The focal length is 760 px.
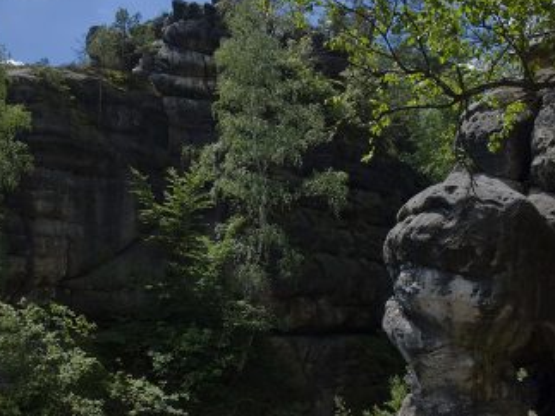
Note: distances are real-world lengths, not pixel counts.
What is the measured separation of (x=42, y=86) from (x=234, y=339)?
371 inches

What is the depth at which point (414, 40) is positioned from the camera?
19.7ft

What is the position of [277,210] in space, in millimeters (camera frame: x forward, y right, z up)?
(22137, -5, -77)

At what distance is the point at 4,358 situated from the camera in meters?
15.4

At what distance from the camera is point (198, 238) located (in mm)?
20217

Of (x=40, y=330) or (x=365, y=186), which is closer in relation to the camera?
(x=40, y=330)

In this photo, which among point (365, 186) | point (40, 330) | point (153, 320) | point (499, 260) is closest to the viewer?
point (499, 260)

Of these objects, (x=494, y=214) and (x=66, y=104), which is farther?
(x=66, y=104)

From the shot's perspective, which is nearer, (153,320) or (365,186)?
(153,320)

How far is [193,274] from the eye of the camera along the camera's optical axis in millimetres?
19742

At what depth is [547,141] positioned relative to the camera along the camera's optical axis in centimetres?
1239

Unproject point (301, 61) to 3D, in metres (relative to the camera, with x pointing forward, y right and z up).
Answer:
(23.00, 0.72, 4.41)

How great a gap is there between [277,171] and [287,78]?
2.67 meters

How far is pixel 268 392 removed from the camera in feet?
65.1

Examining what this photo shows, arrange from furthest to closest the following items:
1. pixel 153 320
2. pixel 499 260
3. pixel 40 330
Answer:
pixel 153 320, pixel 40 330, pixel 499 260

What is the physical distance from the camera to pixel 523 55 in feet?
18.7

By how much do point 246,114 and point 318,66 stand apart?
6.12 metres

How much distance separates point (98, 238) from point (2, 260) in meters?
3.47

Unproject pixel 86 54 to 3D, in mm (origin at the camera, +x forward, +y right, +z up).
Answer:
(26873, -6757, 5441)

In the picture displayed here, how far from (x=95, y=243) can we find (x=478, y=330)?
13083 millimetres

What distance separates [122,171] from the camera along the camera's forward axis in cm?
2264

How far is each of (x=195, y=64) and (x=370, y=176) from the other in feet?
22.5
